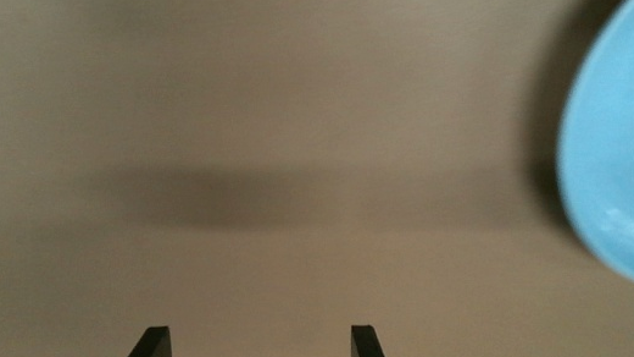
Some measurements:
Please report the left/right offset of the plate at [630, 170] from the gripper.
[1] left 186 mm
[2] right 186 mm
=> 2
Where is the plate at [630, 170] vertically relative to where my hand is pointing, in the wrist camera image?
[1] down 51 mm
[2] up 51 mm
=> 2
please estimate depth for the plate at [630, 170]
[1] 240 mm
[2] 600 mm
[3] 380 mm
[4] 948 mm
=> 1
